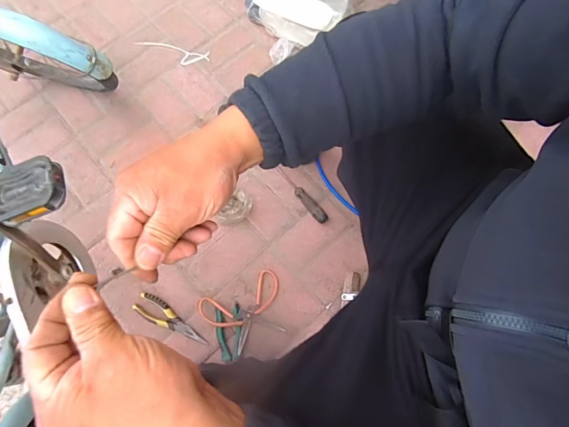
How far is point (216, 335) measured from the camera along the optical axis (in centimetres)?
82.4

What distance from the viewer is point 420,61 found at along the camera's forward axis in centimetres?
30.3

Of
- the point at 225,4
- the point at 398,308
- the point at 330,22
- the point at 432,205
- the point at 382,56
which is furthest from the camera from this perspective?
the point at 225,4

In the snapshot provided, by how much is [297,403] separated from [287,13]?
3.156ft

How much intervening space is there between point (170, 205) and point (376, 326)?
26.4 cm

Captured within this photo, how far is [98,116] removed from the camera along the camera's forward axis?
995 mm

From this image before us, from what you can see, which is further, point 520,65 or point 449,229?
point 449,229

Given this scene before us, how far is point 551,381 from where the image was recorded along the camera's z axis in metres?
0.214

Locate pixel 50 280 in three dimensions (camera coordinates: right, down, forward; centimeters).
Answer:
(-37.2, 10.7, 55.6)

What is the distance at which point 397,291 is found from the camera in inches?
16.01

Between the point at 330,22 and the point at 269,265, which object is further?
the point at 330,22

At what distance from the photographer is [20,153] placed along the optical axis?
895 millimetres

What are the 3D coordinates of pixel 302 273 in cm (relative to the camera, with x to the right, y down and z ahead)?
(4.2, 14.6, 88.3)

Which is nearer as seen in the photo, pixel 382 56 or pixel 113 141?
pixel 382 56

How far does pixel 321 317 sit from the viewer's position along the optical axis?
84.9 cm

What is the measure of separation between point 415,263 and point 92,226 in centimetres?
79.2

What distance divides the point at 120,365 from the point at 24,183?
34.6cm

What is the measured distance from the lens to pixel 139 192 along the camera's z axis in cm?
26.3

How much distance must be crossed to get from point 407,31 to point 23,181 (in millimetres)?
463

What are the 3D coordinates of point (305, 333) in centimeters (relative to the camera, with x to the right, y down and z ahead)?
(4.7, 27.6, 83.6)

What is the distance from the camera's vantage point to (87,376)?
213 millimetres

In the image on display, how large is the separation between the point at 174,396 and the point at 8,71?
0.900m

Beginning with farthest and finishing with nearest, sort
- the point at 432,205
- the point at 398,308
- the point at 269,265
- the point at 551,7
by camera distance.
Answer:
the point at 269,265
the point at 432,205
the point at 398,308
the point at 551,7
